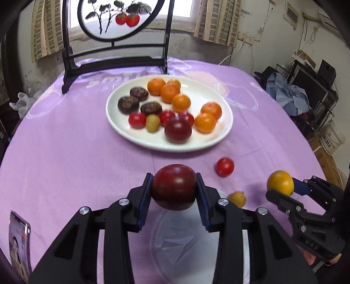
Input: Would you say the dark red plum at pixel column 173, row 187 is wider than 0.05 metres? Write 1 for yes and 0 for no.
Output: 0
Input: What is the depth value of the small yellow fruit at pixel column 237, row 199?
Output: ~0.16 metres
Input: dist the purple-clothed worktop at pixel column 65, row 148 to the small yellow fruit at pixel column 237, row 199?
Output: ~0.29 metres
